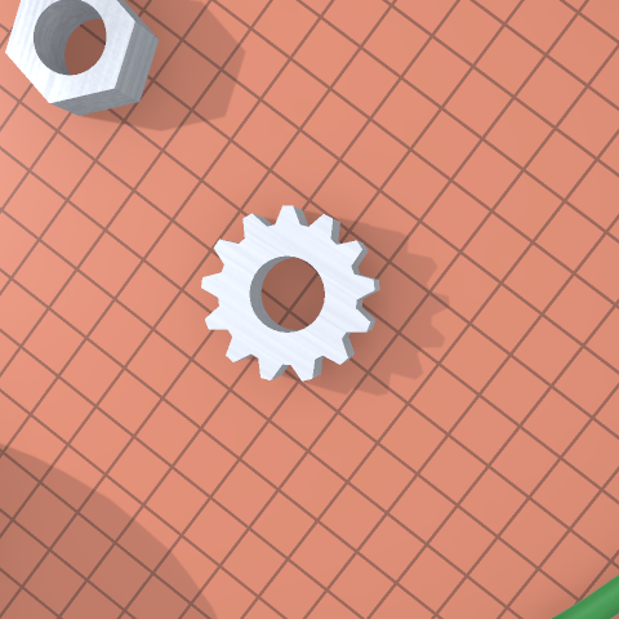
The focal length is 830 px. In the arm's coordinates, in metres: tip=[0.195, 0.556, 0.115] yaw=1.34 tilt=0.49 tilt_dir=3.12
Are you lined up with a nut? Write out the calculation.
Nut: pixel (48, 47)
Spot straight below the gripper: (421, 431)
Offset right in the image ≈ -0.085 m
Offset up in the image ≈ 0.085 m
Image right, in the arm's axes = (cos(yaw), sin(yaw)) = (cos(1.34), sin(1.34)) = (0.229, 0.973)
Image up, in the arm's axes = (-sin(yaw), cos(yaw)) = (-0.973, 0.229)
Move = offset right * image right + offset up * image up = -0.085 * (0.229, 0.973) + 0.085 * (-0.973, 0.229) = (-0.102, -0.063) m
Target = tip + move = (0.195, 0.556) + (-0.102, -0.063) = (0.093, 0.493) m
Length of the move = sqrt((-0.102)^2 + (-0.063)^2) = 0.120 m
Lined up (within 0.02 m)? 0.120 >= 0.02, so no
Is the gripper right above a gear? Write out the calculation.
Gear: pixel (248, 293)
Spot straight below the gripper: (421, 431)
Offset right in the image ≈ -0.038 m
Offset up in the image ≈ 0.031 m
Image right, in the arm's axes = (cos(yaw), sin(yaw)) = (cos(1.34), sin(1.34)) = (0.229, 0.973)
Image up, in the arm's axes = (-sin(yaw), cos(yaw)) = (-0.973, 0.229)
Move = offset right * image right + offset up * image up = -0.038 * (0.229, 0.973) + 0.031 * (-0.973, 0.229) = (-0.039, -0.030) m
Target = tip + move = (0.195, 0.556) + (-0.039, -0.030) = (0.156, 0.526) m
Length of the move = sqrt((-0.039)^2 + (-0.030)^2) = 0.049 m
Lined up (within 0.02 m)? 0.049 >= 0.02, so no
